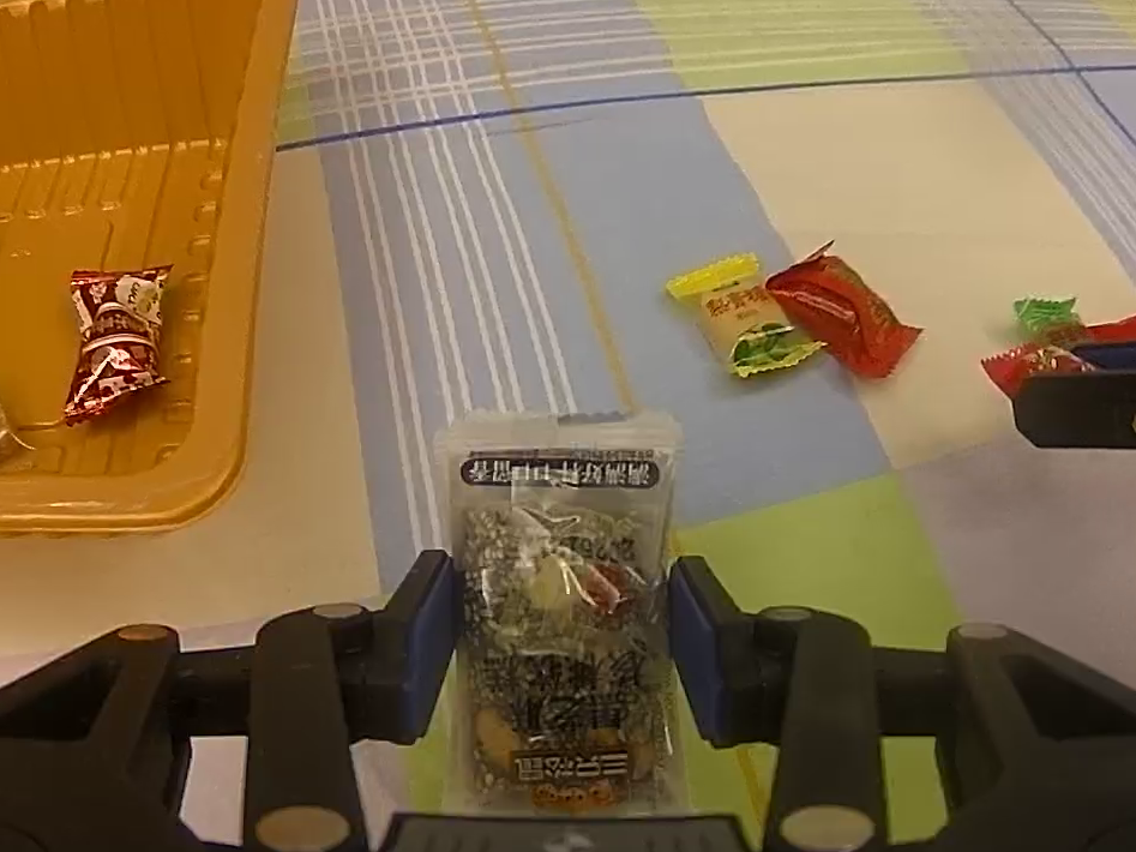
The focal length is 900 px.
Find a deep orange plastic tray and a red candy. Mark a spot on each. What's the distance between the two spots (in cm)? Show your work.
Deep orange plastic tray: pixel (98, 119), depth ≈ 29.5 cm
Red candy: pixel (825, 298), depth ≈ 26.7 cm
Difference across the image ≈ 26.5 cm
Depth difference = 29.5 - 26.7 = 2.8 cm
Total distance = sqrt(difference across the image^2 + depth difference^2) = sqrt(26.5^2 + 2.8^2) = 26.6 cm
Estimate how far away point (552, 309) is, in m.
0.28
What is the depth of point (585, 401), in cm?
25.8
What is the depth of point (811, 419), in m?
0.26
